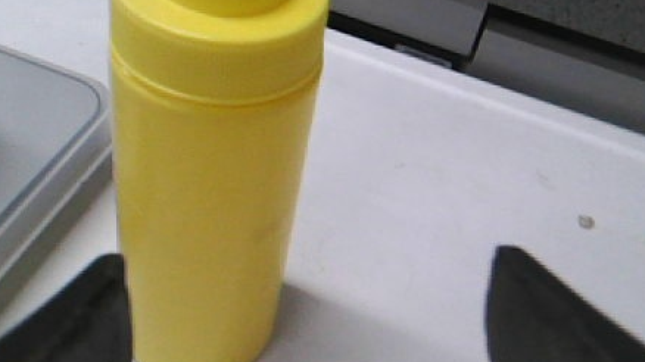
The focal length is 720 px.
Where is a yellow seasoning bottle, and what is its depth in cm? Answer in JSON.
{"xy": [218, 6], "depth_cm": 18.1}
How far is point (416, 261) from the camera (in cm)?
34.1
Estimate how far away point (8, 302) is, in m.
0.295
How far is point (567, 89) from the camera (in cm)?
45.3
